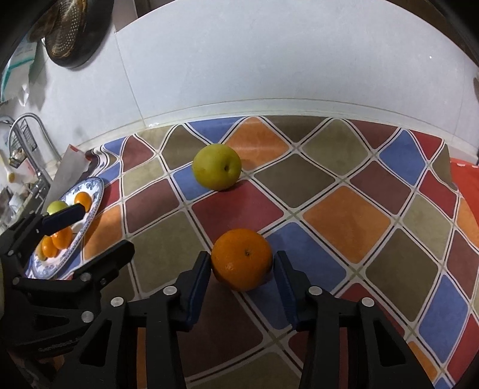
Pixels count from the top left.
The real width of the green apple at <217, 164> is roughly five centimetres.
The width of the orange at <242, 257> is four centimetres.
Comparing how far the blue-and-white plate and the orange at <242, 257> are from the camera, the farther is the blue-and-white plate.
